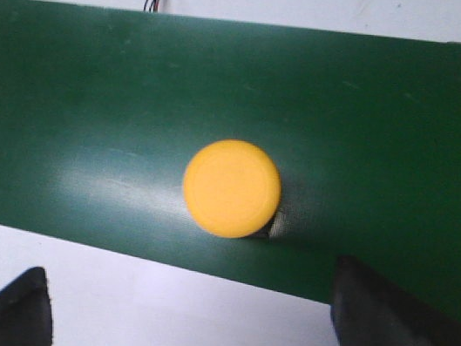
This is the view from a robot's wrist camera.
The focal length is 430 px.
Q1. What's the spacing between the jaw tips and the yellow button? Answer in mm.
A1. approximately 47 millimetres

